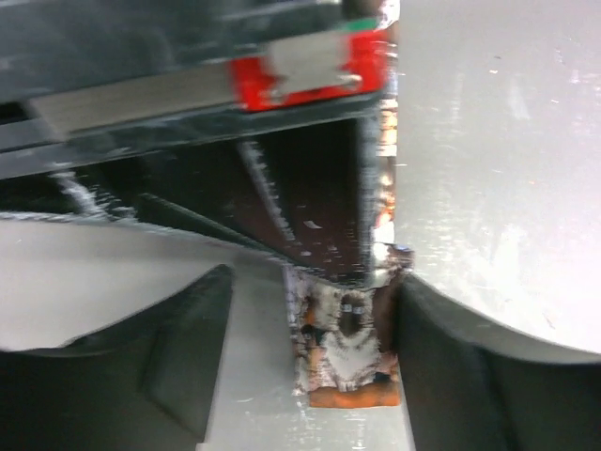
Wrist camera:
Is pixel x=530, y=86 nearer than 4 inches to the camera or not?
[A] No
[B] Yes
A
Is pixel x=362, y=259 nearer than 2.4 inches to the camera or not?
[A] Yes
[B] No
B
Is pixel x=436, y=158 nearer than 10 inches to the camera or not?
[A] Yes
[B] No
A
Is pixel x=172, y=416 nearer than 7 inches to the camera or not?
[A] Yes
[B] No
A
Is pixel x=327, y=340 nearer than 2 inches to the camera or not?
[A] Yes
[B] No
B
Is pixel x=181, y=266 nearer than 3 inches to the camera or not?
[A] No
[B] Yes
A
